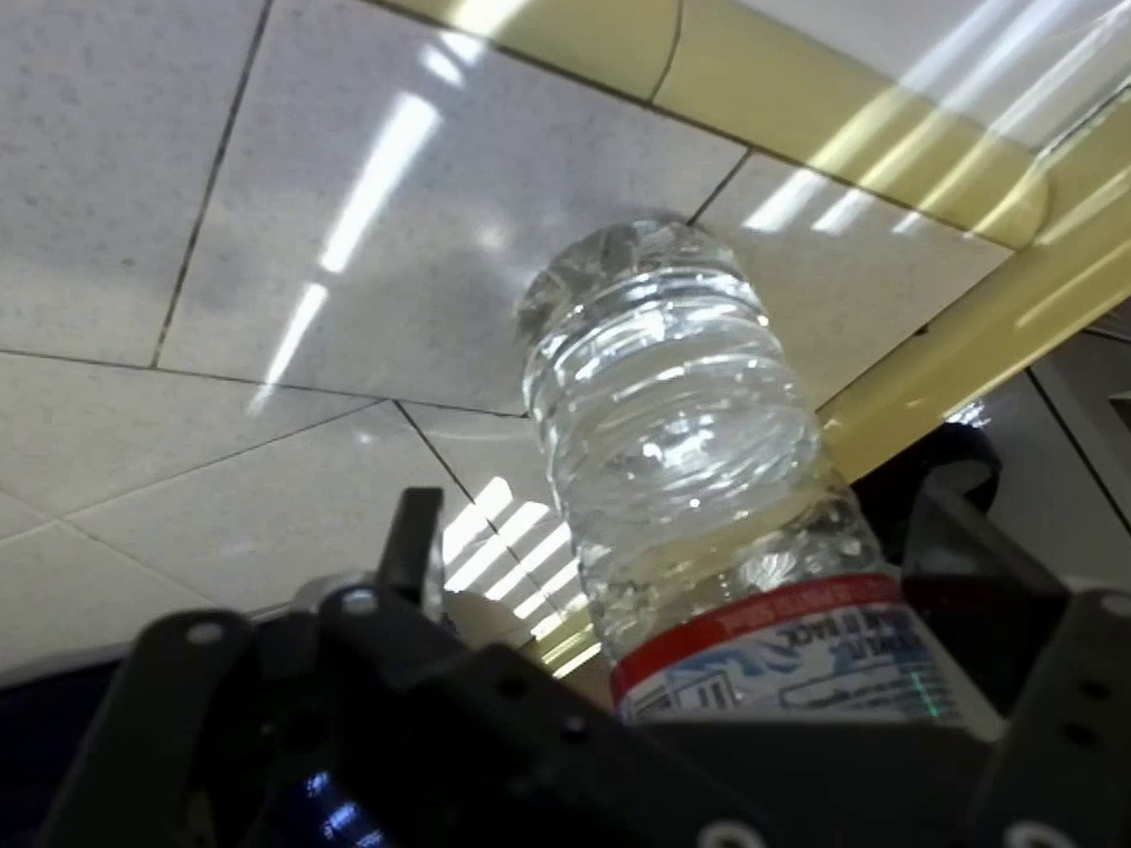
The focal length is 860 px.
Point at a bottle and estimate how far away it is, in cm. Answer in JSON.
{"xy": [752, 614], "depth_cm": 15.3}
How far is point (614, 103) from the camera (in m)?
0.178
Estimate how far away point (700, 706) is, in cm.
15.0
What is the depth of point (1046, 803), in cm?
7.3
